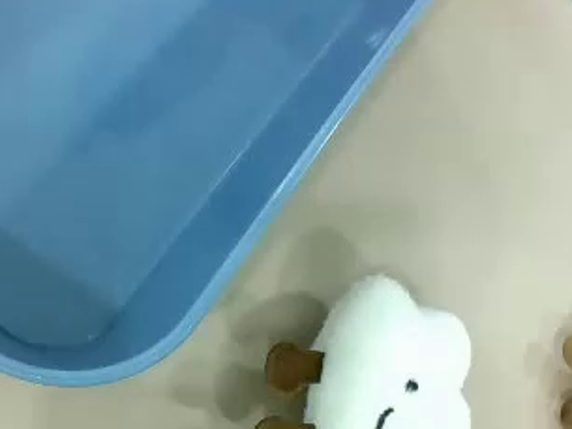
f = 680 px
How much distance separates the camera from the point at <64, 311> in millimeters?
231
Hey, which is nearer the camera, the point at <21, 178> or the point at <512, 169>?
point at <21, 178>
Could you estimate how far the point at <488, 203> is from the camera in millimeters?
322
